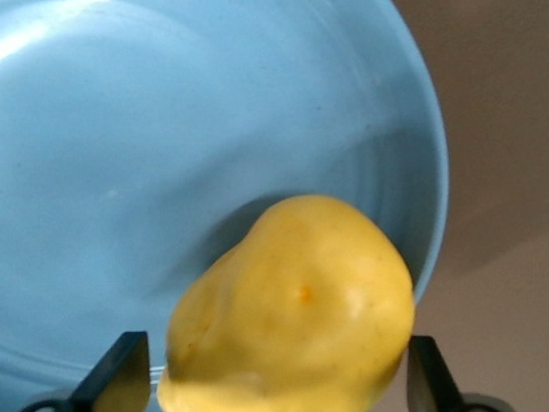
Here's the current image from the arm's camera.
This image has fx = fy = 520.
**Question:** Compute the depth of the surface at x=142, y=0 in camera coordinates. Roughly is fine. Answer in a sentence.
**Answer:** Seen from the camera, the surface at x=142, y=0 lies at a depth of 14cm.

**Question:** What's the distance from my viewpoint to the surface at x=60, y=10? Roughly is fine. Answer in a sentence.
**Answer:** Looking through the camera, the surface at x=60, y=10 is about 14cm away.

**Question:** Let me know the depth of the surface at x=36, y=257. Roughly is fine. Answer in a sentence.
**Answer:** The distance from the camera to the surface at x=36, y=257 is 18cm.

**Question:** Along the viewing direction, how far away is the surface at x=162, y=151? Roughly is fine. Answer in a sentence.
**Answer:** Measured from the camera, the surface at x=162, y=151 is 16cm away.

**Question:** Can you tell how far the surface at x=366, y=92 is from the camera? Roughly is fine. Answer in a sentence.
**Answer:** The surface at x=366, y=92 appears at a camera distance of 14cm.

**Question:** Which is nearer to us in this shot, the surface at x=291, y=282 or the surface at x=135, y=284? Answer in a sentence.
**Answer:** Of the two, the surface at x=291, y=282 and the surface at x=135, y=284, the one nearest the camera is the surface at x=291, y=282.

